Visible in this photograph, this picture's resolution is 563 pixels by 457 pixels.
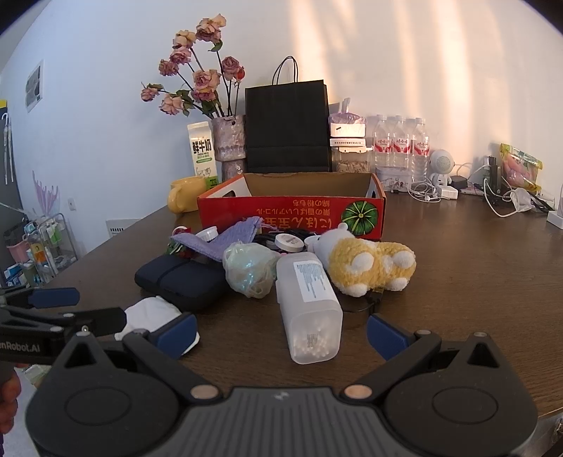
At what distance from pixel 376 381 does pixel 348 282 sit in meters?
0.22

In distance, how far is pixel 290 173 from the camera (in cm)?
62.4

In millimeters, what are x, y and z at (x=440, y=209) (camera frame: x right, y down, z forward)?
(385, -108, 551)

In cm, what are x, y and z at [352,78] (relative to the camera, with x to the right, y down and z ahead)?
(22.3, -56.6, 68.5)

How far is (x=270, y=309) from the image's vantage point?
0.28 metres

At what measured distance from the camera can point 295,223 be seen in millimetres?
436

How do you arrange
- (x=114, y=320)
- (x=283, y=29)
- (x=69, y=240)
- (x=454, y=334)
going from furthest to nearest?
(x=69, y=240) → (x=283, y=29) → (x=454, y=334) → (x=114, y=320)

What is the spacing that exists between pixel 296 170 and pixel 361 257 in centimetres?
57.2

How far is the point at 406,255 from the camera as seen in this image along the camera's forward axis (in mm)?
265

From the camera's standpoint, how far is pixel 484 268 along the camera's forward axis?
311 millimetres

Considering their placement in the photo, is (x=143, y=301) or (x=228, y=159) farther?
(x=228, y=159)

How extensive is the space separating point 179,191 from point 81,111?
1.15 meters

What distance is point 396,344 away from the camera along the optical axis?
97 millimetres

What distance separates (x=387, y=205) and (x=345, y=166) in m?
0.20

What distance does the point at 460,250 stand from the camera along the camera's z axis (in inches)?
14.35

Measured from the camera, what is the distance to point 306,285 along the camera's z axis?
0.20 metres

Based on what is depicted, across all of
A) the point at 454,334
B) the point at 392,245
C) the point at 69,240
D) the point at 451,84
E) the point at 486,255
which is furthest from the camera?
the point at 69,240

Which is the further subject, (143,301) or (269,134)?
(269,134)

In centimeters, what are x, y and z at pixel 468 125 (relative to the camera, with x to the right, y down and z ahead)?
(62.5, -43.0, 63.5)

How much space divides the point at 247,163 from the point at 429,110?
2.099ft

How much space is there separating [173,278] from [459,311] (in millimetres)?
337

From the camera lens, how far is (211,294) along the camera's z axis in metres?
0.28

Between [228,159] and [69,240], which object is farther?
[69,240]
